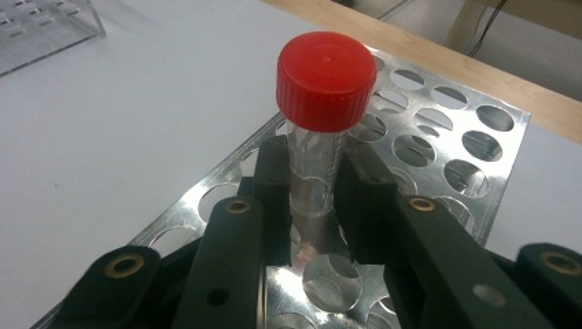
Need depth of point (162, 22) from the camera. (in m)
0.317 m
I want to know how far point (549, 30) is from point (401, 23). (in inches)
33.6 in
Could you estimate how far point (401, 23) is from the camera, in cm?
170.8 cm
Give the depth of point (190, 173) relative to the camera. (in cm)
20.5 cm
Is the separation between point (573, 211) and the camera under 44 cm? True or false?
true
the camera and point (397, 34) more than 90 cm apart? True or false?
false
